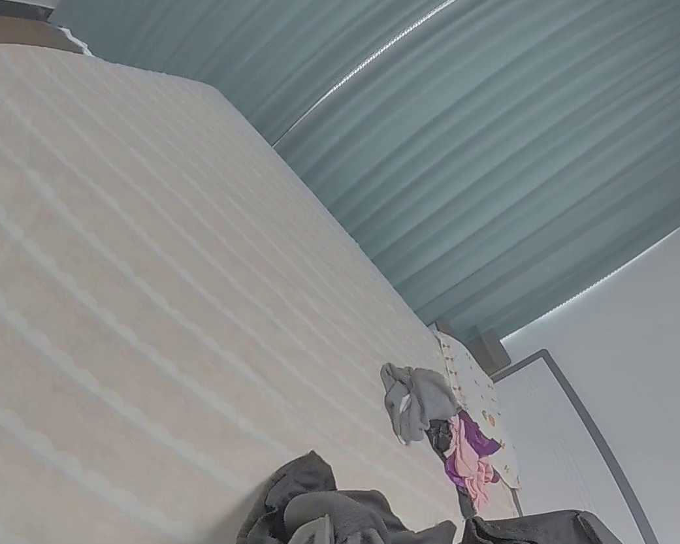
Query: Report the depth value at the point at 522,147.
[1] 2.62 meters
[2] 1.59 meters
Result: [2] 1.59 meters
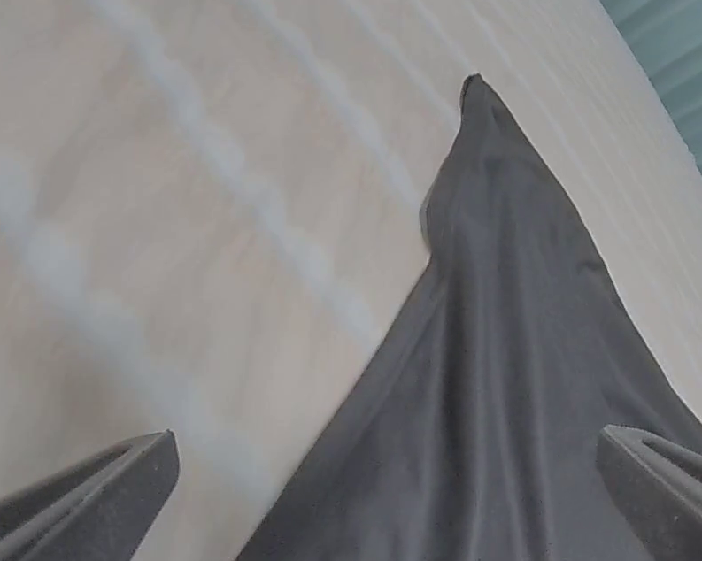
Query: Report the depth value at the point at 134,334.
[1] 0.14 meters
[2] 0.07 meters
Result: [1] 0.14 meters
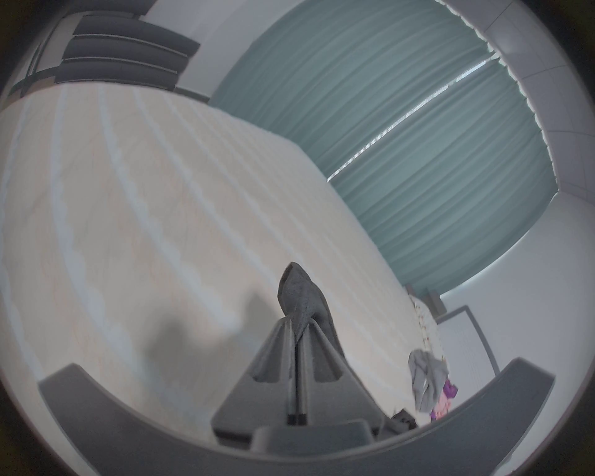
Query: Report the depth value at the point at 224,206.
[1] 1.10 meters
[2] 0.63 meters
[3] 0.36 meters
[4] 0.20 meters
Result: [4] 0.20 meters
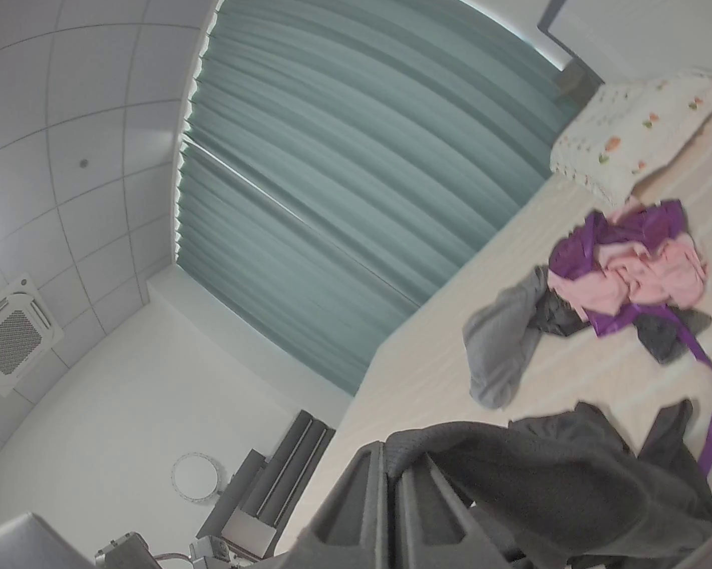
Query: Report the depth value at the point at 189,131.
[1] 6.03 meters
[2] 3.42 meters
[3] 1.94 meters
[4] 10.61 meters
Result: [3] 1.94 meters
